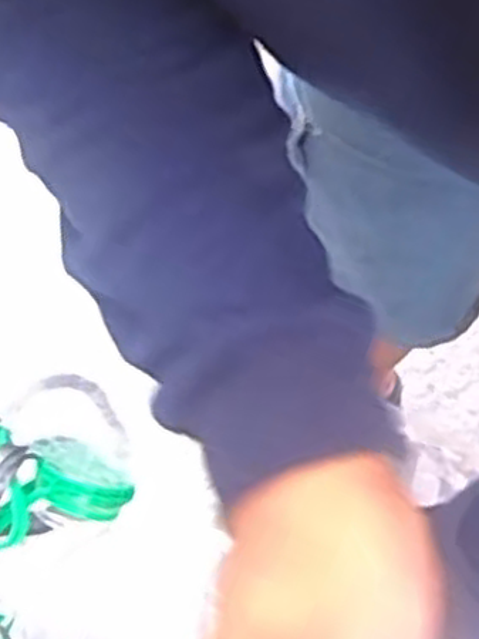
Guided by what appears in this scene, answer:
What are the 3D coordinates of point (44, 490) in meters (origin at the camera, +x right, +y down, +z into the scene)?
(-0.102, 0.090, 0.523)

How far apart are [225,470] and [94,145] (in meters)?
0.104

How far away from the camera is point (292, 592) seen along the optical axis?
23.2 cm

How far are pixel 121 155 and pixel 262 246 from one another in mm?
51

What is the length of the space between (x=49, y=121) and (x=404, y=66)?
0.111m

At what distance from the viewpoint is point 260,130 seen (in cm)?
31.1

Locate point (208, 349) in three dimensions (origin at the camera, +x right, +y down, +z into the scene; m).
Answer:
(-0.008, 0.008, 0.269)

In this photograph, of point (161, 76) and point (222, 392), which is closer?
point (222, 392)

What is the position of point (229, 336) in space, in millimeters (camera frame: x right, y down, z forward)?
(-3, 5, 269)

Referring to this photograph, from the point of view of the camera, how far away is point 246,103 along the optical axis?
0.315 m

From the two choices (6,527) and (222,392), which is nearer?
(222,392)

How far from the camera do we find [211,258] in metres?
0.278

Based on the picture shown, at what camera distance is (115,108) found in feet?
0.960

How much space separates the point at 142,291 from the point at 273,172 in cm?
5.6

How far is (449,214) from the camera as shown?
62.1 centimetres

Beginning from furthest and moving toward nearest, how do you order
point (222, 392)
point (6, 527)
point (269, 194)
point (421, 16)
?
1. point (6, 527)
2. point (269, 194)
3. point (222, 392)
4. point (421, 16)

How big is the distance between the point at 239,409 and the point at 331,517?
0.041m

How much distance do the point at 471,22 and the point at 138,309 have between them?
12.2 centimetres

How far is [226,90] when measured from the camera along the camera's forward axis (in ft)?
1.016

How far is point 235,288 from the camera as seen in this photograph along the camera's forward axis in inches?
10.81

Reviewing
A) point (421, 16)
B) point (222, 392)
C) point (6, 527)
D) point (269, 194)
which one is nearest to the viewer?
point (421, 16)

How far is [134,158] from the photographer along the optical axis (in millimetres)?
289

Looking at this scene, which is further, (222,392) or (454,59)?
(222,392)
